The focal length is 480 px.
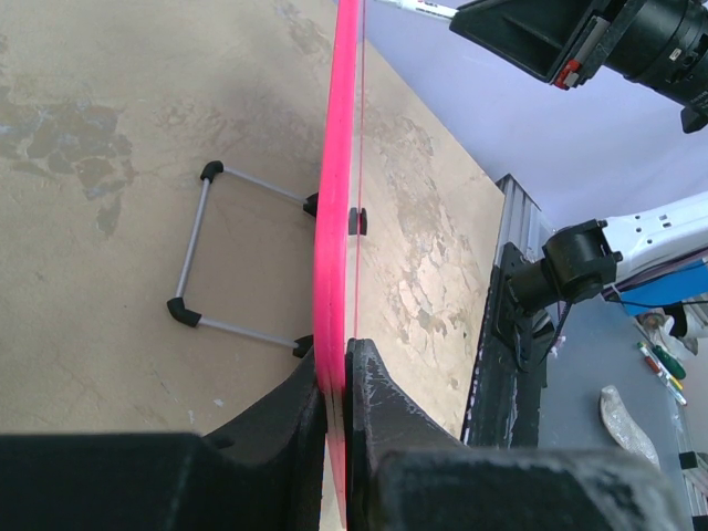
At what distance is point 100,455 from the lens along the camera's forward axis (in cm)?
3.3

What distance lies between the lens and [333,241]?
94mm

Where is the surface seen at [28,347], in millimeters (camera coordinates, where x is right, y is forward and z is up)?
(-184, 272, -46)

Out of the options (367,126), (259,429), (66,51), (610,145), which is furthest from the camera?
(610,145)

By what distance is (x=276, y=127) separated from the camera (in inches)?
19.82

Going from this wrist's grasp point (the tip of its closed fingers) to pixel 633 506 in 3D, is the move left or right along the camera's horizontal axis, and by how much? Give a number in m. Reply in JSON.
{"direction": "right", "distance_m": 0.020}

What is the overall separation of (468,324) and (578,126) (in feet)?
1.447

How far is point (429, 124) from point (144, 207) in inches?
20.63

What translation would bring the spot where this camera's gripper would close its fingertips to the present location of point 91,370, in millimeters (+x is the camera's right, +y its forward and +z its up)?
(-155, 139, -36)

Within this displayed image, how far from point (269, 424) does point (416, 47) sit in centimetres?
81.3

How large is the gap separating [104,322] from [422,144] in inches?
20.96

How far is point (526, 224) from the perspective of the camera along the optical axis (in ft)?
2.745

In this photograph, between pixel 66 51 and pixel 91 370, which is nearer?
pixel 91 370

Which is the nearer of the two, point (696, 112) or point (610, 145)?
point (696, 112)

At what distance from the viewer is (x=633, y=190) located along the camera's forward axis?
32.59 inches

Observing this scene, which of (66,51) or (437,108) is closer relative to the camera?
(66,51)

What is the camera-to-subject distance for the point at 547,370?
0.633m

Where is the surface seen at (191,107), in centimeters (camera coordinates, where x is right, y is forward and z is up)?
(-14.7, 43.8, 14.3)

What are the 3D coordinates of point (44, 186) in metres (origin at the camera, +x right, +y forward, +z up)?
(-0.204, 0.319, 0.052)

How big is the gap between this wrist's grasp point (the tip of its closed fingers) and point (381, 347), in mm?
316

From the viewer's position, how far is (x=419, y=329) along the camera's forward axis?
0.509 m

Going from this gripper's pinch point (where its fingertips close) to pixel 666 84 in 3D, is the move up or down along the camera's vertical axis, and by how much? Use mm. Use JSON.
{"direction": "up", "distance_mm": 153}

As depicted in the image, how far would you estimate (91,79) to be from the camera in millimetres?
380

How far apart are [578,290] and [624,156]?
364mm

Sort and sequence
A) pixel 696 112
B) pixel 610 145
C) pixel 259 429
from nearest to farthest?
pixel 259 429
pixel 696 112
pixel 610 145

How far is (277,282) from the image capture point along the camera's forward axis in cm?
41.0

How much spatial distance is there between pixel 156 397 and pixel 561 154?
77.1 centimetres
